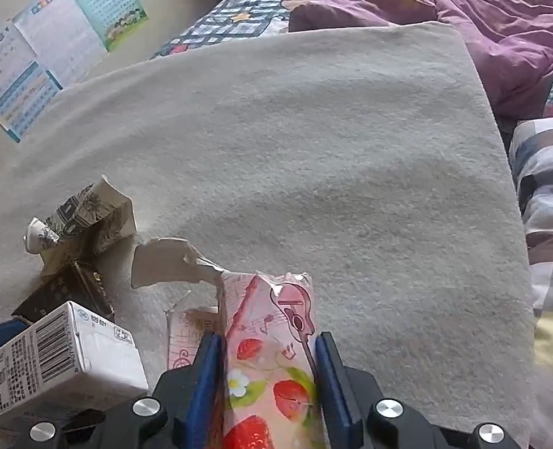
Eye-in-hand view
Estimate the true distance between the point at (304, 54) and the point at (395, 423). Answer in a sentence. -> In the real scene, the point at (304, 54) and the point at (395, 423) are separated by 29.9 centimetres, point to point.
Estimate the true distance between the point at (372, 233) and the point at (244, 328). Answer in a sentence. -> In the real scene, the point at (372, 233) and the point at (244, 328) are separated by 9.4 centimetres, point to point.
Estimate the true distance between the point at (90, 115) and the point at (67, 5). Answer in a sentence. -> In the real scene, the point at (90, 115) and the point at (67, 5) are separated by 173.7 centimetres, point to point.
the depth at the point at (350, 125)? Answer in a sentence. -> The depth of the point at (350, 125) is 22.4 centimetres.
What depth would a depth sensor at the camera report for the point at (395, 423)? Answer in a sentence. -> The depth of the point at (395, 423) is 6.7 centimetres.
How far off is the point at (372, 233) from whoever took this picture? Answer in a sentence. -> From where the picture was taken, the point at (372, 233) is about 17.6 centimetres away.
